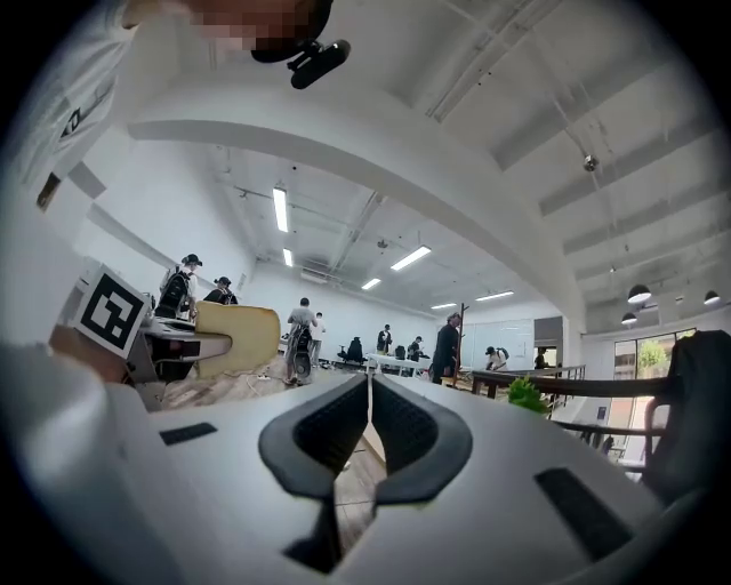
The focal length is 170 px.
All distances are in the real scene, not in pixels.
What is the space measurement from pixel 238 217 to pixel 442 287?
282.03 inches

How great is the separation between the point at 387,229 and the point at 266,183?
2817 millimetres

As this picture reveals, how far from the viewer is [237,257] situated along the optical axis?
442.5 centimetres

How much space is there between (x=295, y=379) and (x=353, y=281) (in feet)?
14.044

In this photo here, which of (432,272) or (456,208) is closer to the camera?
(456,208)

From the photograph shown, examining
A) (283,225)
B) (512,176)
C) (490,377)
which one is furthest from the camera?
(283,225)

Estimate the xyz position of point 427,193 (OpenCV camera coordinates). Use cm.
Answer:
(43.2, -72.0, 114.4)

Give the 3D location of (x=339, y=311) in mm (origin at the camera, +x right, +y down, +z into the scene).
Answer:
(-1150, 797, 6652)

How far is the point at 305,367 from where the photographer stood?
9.716 feet

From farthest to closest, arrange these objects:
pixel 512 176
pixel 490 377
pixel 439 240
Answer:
pixel 439 240, pixel 512 176, pixel 490 377

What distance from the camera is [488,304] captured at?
5.677 metres

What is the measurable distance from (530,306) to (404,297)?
4641mm

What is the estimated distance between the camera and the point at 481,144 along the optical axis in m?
1.694

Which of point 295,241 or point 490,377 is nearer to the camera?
point 490,377

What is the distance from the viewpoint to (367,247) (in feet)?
16.160

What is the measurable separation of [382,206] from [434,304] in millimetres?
5378

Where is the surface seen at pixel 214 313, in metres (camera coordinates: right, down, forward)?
(-0.211, 0.031, 0.188)

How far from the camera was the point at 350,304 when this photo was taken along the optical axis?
6815mm

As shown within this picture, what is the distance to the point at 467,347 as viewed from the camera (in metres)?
5.795

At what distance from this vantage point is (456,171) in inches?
52.81

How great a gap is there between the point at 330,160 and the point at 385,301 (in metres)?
6.209

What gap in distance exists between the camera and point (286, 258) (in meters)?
4.786
